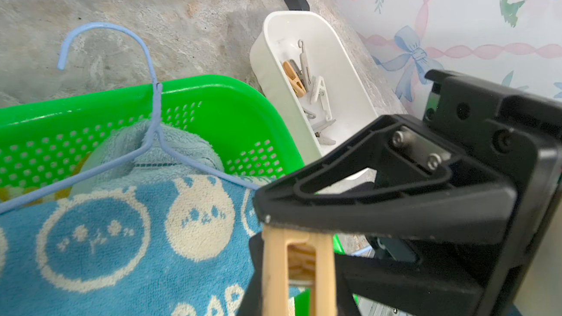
Which way must the tan clothespin located at (272, 300) move to reach the blue bunny towel located at (77, 257), left or right? Left
Which side of the image would the tan clothespin located at (272, 300) move toward on its way to the pale teal towel located at (166, 145), the left or the right? Left
Looking at the picture, is the tan clothespin located at (272, 300) down or up from the pale teal towel located at (166, 145)? Just say which. Down
Can you tell me whether moving the gripper 8 centimeters forward would bring its fingertips beyond the blue bunny towel located at (77, 257)? Yes
